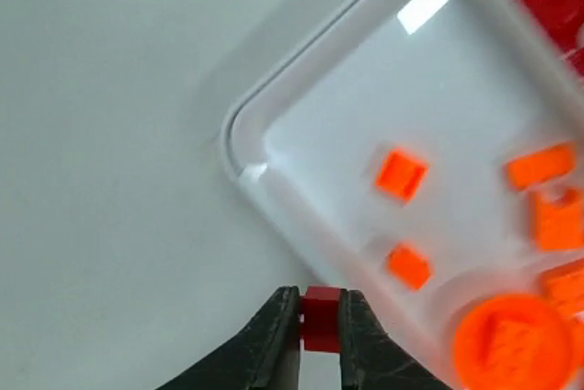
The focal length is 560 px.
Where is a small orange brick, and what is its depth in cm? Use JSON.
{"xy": [410, 267], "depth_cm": 21.6}
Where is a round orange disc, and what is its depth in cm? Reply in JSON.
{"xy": [514, 349], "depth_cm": 21.3}
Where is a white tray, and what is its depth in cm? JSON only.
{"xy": [431, 63], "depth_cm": 21.4}
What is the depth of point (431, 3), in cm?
21.0
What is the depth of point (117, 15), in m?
0.230
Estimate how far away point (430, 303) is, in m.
0.232
